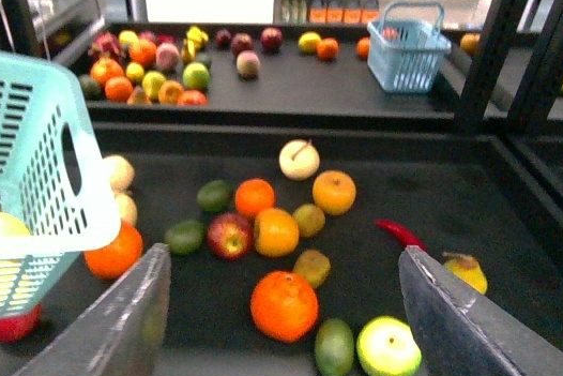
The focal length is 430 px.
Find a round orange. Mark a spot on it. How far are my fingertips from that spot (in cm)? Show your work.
Where the fingertips would meet: pixel (280, 260), depth ≈ 10.0 cm
Round orange: pixel (284, 303), depth ≈ 59.7 cm
Ahead = object depth - fingertip depth = 59.7 - 10.0 = 49.7 cm
Right of the fingertips ≈ 4.5 cm
Down from the fingertips ≈ 17.2 cm
Total distance = √(ahead² + right² + down²) = √(49.7² + 4.5² + 17.2²) = 52.8 cm
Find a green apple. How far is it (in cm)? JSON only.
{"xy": [389, 352], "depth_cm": 56.3}
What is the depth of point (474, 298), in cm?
7.8
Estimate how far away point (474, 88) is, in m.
1.000
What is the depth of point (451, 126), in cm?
108.5
